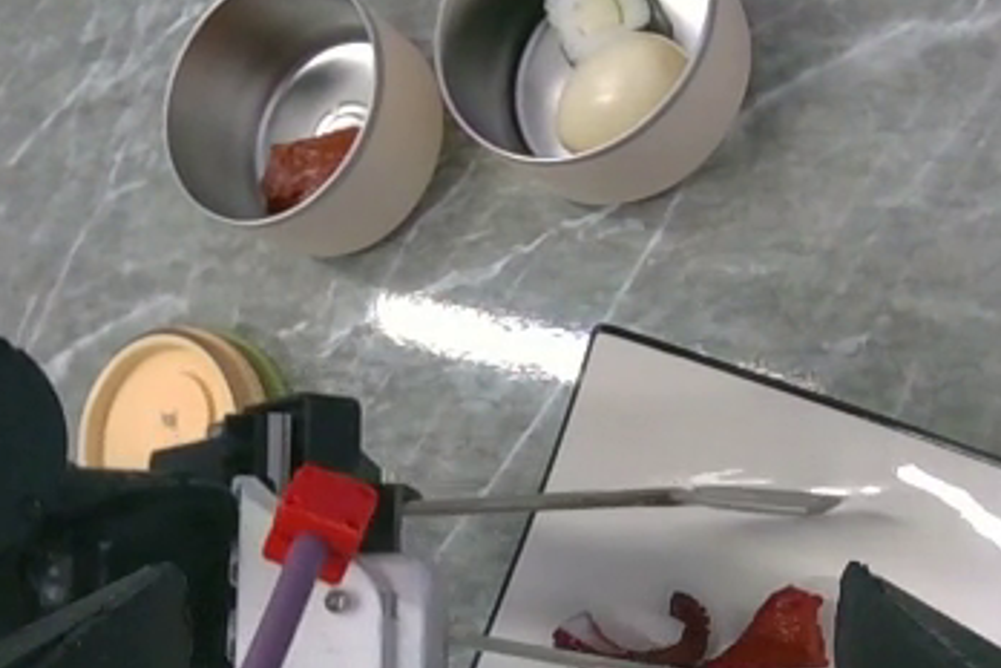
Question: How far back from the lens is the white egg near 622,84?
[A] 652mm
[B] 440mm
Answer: B

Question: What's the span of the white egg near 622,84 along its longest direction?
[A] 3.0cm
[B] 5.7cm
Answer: B

